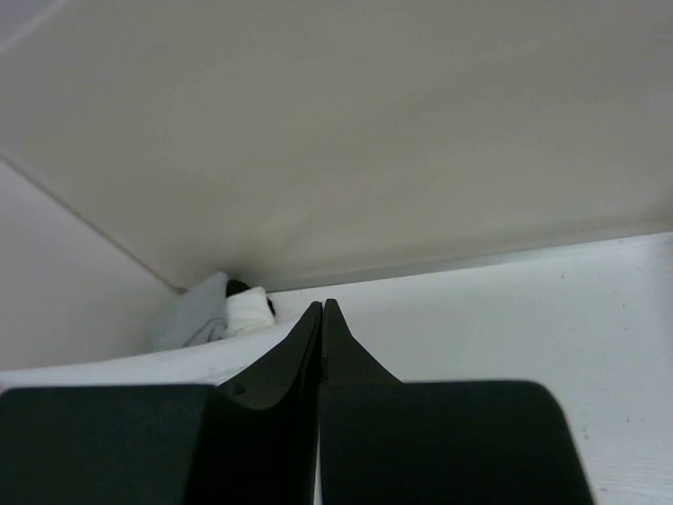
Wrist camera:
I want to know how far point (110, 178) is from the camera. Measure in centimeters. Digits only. 68.2
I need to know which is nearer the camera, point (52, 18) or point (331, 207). point (52, 18)
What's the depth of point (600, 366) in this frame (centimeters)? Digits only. 48.1
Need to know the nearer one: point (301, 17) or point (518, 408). point (518, 408)
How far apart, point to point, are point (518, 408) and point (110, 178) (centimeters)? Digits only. 77.1
